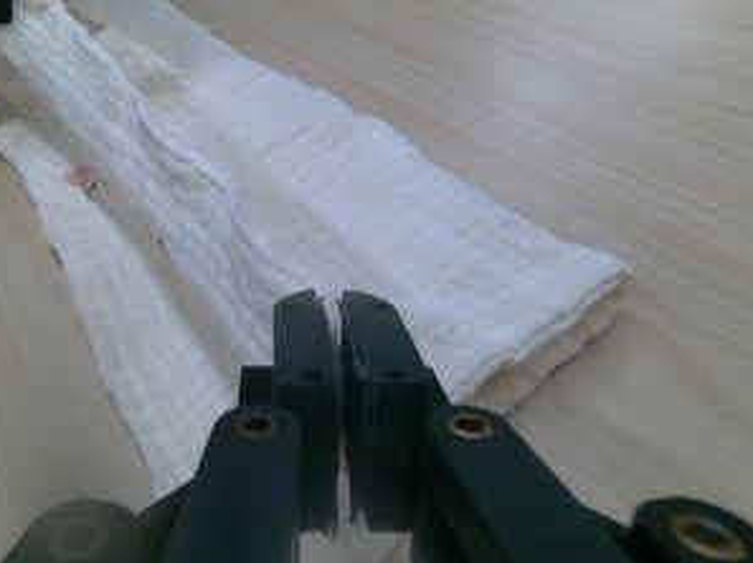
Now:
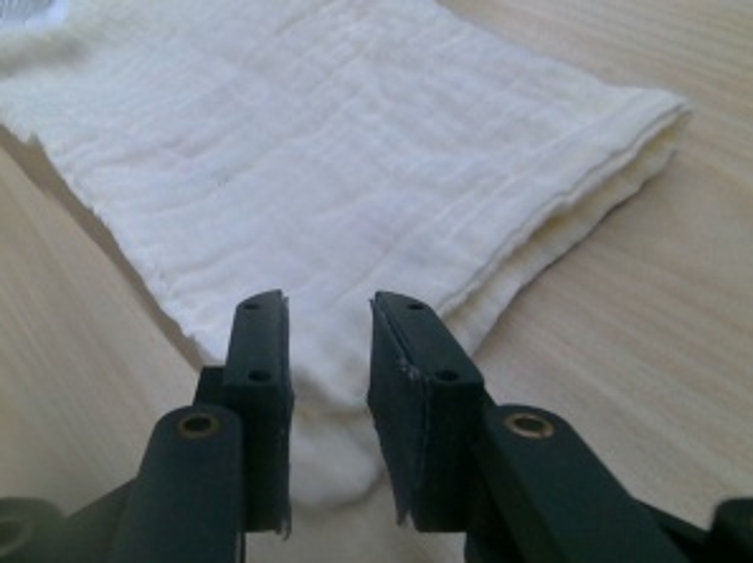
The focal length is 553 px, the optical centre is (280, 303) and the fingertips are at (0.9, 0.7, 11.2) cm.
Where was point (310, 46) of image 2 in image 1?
[286, 175]
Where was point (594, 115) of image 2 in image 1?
[544, 272]
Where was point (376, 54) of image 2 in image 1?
[345, 189]
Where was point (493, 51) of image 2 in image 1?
[454, 197]
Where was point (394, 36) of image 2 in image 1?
[363, 172]
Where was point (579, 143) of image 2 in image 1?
[528, 299]
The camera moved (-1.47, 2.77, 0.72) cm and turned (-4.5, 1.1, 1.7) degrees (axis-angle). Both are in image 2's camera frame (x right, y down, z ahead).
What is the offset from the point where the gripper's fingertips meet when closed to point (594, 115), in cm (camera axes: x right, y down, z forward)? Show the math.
Same point in image 1: (544, 272)
Lens distortion: small
With the camera's turn undone = (544, 272) rotated by (4.5, -1.1, -1.7) degrees = (531, 221)
Parallax in y = 221 - 115 = 106 px
Pixels from centre = 221 - 303 = -82 px
Depth = (focal length * move down - pixels from centre * move ahead) / parallax = (553 * 2.77 - (-82) * 0.72) / 106 = (1531.81 - (-59.04)) / 106 = 1590.85 / 106 = 15.0 cm
Right of the camera = (x - centre x) * depth / focal length = (594 - 280) * 15.0 / 553 = 8.5 cm
Down from the camera = (y - centre y) * depth / focal length = (115 - 303) * 15.0 / 553 = -5.1 cm
Offset = (right, down, depth) - fingertips = (8.5, -5.1, 15.0) - (0.9, 0.7, 11.2) = (7.6, -5.8, 3.8) cm
If I closed now, would that point be between the fingertips? no
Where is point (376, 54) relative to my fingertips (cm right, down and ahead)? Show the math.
Same point in image 1: (345, 189)
Lens distortion: small
With the camera's turn undone = (345, 189) rotated by (4.5, -1.1, -1.7) degrees = (331, 141)
Parallax in y = 141 - 54 = 87 px
Pixels from centre = 141 - 303 = -162 px
Depth = (focal length * move down - pixels from centre * move ahead) / parallax = (553 * 2.77 - (-162) * 0.72) / 87 = (1531.81 - (-116.64)) / 87 = 1648.45 / 87 = 18.9 cm
Right of the camera = (x - centre x) * depth / focal length = (376 - 280) * 18.9 / 553 = 3.3 cm
Down from the camera = (y - centre y) * depth / focal length = (54 - 303) * 18.9 / 553 = -8.5 cm
Offset = (right, down, depth) - fingertips = (3.3, -8.5, 18.9) - (0.9, 0.7, 11.2) = (2.4, -9.2, 7.7) cm
If I closed now, would that point be between the fingertips? no
